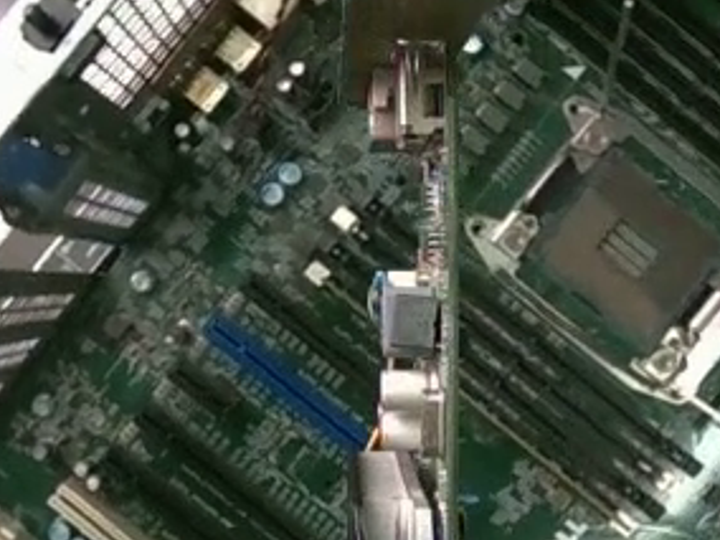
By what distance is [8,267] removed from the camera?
26.9 cm

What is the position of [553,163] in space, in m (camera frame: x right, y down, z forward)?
(0.069, -0.038, 0.357)

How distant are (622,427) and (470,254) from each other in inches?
3.27

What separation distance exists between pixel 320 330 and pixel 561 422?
0.306 feet

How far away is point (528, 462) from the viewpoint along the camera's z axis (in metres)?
0.362

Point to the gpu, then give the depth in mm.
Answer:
(404, 414), 158 mm

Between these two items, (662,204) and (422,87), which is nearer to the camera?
(422,87)

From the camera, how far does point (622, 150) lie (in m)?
0.360

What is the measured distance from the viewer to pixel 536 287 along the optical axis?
362mm

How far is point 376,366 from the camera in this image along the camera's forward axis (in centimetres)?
36.1

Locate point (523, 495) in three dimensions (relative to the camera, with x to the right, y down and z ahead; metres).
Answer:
(0.060, 0.082, 0.362)

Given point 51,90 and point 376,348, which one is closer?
point 51,90

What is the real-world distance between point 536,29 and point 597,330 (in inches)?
4.39

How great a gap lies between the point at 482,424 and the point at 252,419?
84 mm

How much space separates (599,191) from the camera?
1.187ft

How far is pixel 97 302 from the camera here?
0.364 metres

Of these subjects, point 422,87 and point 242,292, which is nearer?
point 422,87

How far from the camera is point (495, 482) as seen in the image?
1.188 ft
